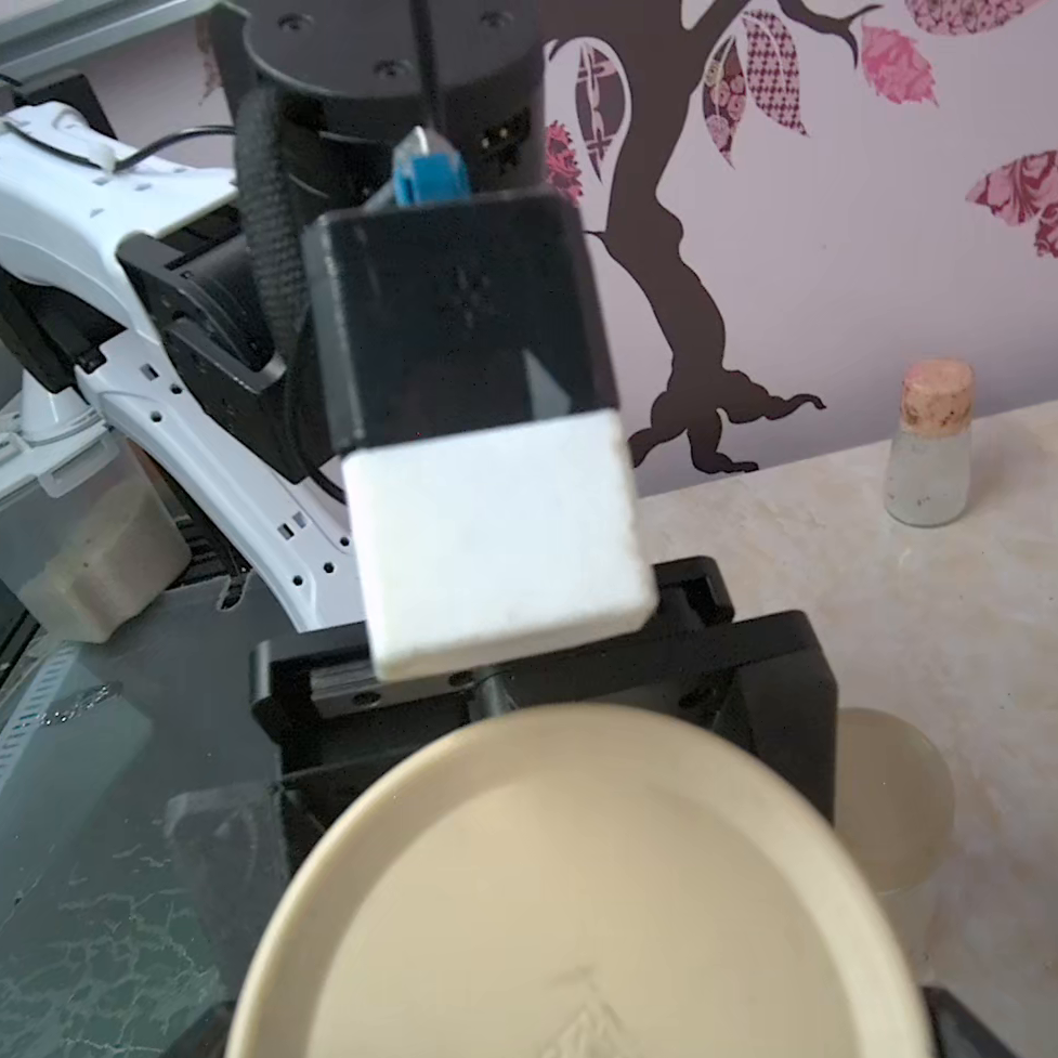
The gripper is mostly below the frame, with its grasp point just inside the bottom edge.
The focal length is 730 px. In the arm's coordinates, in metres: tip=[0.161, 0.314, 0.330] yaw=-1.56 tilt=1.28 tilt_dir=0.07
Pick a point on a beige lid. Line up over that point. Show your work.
Beige lid: at (584, 1053)
Where the gripper would land: (588, 1040)
Offset right in the image ≈ 0.003 m
Offset up in the image ≈ -0.008 m
Image right, in the arm's axes = (cos(yaw), sin(yaw)) = (cos(-1.56), sin(-1.56)) = (0.011, -1.000)
Image up, in the arm's axes = (-sin(yaw), cos(yaw)) = (1.000, 0.011)
Move = offset right × image right + offset up × image up = 0.003 × (0.011, -1.000) + (-0.008) × (1.000, 0.011) = (-0.008, -0.003) m
Target = tip + move = (0.161, 0.314) + (-0.008, -0.003) = (0.153, 0.311) m
Distance to move = √((-0.008)² + (-0.003)²) = 0.009 m
Lined up before moving (within 0.02 m)? 0.009 < 0.02, so yes
